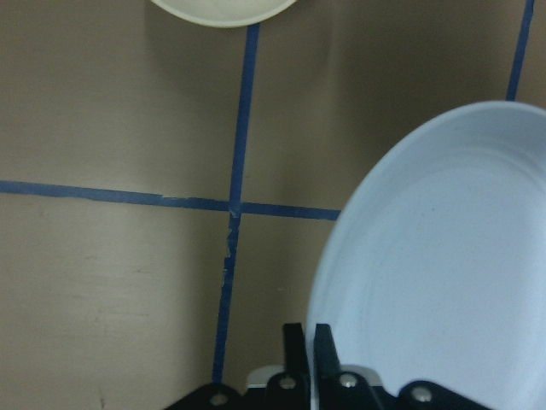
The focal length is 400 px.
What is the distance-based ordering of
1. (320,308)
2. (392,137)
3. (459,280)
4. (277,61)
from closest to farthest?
(320,308) < (459,280) < (277,61) < (392,137)

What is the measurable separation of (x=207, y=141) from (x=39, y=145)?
0.14m

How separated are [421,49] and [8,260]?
0.43 meters

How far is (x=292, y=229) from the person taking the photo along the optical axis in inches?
15.29

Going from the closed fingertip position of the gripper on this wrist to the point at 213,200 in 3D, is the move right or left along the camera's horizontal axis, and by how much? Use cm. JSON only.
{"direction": "left", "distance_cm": 7.0}

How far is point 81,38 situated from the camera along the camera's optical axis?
32.9cm

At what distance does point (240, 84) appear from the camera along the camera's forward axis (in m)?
0.35

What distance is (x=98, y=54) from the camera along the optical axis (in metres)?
0.33

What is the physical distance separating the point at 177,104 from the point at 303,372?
0.934 ft

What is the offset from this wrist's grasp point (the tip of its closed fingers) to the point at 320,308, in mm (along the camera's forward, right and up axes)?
(5, 6, 15)

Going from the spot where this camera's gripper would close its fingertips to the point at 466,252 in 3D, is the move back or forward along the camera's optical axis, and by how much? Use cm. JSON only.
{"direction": "forward", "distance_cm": 3.0}

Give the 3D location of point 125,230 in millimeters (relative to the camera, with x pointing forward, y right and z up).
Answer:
(368, -139, -22)

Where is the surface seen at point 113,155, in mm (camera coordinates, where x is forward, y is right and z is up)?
(352, -144, 46)

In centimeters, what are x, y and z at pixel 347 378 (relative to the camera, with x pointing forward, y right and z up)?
(11.3, 2.1, -4.9)

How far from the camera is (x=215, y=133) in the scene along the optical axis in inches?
14.15

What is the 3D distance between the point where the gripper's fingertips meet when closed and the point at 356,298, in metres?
0.03

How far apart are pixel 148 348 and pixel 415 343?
11.61 inches

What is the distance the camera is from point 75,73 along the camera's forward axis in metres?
0.33

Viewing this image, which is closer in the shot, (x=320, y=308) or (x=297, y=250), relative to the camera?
(x=320, y=308)

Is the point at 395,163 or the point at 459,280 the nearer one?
the point at 395,163

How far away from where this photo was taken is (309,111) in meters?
0.37

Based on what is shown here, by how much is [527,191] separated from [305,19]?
0.791ft

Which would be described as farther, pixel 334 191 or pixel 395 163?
pixel 334 191

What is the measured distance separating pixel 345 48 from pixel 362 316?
264mm

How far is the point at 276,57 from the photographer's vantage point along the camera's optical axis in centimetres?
35.2

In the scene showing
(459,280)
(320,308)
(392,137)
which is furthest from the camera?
(392,137)

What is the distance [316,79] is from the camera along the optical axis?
0.36 meters
